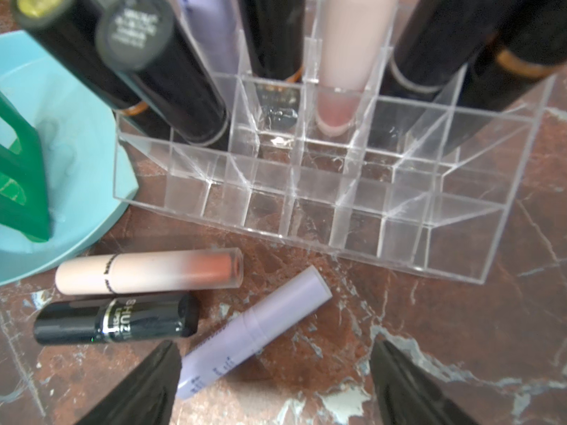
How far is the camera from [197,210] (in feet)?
0.43

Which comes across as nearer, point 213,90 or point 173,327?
point 213,90

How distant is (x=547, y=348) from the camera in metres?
0.11

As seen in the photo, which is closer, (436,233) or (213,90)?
(213,90)

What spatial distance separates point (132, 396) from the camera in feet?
0.21

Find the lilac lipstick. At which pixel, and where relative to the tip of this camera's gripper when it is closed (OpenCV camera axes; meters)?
(254, 328), offset (-0.010, -0.003, 0.012)

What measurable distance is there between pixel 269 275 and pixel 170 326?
0.05 m

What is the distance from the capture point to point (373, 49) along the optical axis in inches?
2.84

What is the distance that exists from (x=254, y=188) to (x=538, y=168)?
14.7 centimetres

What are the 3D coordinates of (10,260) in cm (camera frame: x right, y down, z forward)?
(-15.8, 2.6, 13.1)

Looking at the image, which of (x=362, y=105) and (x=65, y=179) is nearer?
(x=362, y=105)

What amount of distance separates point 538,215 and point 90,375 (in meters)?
0.24

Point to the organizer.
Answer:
[347,236]

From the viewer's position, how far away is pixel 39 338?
0.11 m

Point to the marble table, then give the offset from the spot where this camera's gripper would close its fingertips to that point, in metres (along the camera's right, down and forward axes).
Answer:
(494, 350), offset (0.101, 0.008, 0.020)

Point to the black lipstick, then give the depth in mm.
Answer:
(114,321), 107 mm

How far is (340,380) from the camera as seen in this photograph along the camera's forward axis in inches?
4.54

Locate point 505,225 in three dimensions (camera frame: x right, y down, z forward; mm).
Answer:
(111, 6, 125)

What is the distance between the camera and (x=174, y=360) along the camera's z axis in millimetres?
90

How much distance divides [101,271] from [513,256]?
202 millimetres

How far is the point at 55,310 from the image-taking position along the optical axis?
11.2 cm
